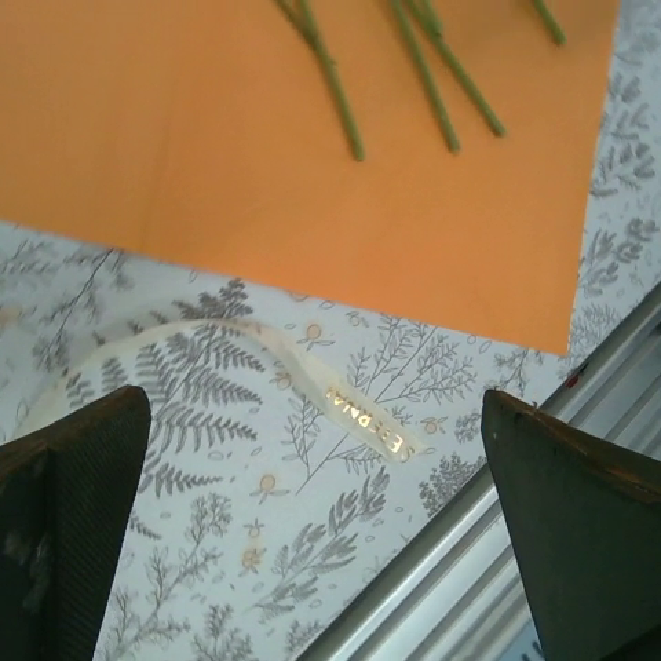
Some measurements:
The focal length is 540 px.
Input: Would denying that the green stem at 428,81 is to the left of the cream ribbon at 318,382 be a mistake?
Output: No.
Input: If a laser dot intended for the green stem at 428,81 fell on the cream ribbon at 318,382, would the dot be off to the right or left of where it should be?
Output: Left.
